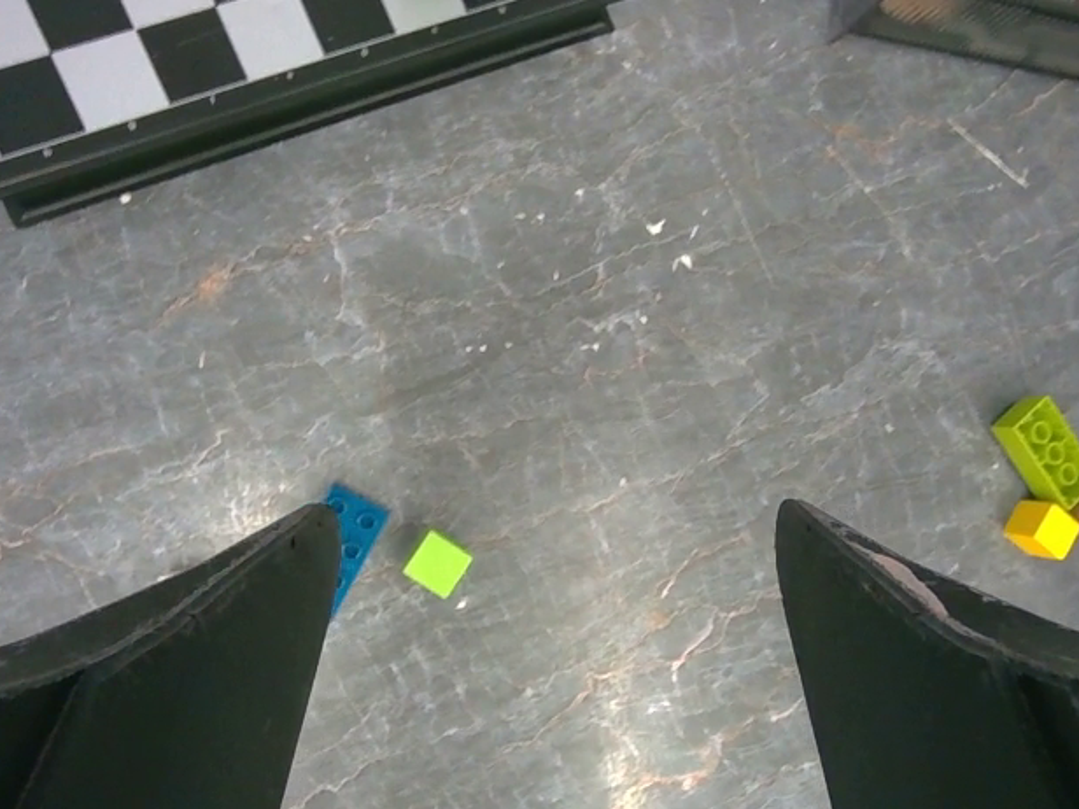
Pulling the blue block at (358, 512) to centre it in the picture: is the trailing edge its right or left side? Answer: Left.
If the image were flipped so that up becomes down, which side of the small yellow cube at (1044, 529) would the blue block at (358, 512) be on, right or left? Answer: Left.
